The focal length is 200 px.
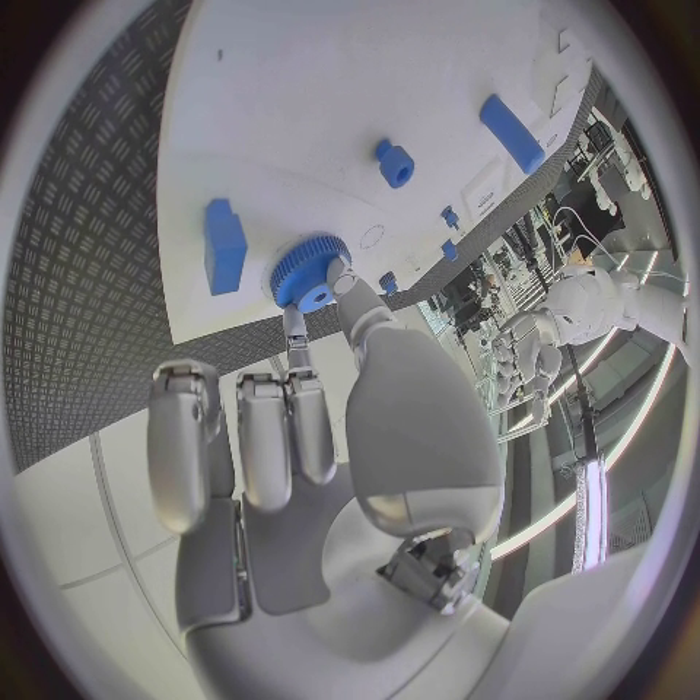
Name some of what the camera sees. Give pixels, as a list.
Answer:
- gear (309, 270)

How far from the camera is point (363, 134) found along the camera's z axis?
0.065 m

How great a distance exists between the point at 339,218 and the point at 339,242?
1.4cm

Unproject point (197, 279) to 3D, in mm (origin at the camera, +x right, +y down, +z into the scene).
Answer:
(-81, -32, 90)

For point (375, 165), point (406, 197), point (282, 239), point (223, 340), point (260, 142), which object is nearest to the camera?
point (260, 142)

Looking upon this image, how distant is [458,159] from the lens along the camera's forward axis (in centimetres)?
10.9

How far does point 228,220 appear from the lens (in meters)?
0.062

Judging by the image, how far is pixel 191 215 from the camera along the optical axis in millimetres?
60

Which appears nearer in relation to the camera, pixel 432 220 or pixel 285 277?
pixel 285 277

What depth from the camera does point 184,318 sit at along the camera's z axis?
10.5 cm

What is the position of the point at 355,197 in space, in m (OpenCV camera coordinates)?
(0.007, -0.070, 0.100)

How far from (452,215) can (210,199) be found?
21.4 centimetres

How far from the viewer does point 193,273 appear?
84mm

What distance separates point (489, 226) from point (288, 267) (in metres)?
0.458

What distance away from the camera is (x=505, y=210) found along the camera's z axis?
0.294 meters

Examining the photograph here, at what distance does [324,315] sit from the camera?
0.268 m

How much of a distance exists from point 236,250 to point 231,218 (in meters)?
0.014

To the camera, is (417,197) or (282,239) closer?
(282,239)
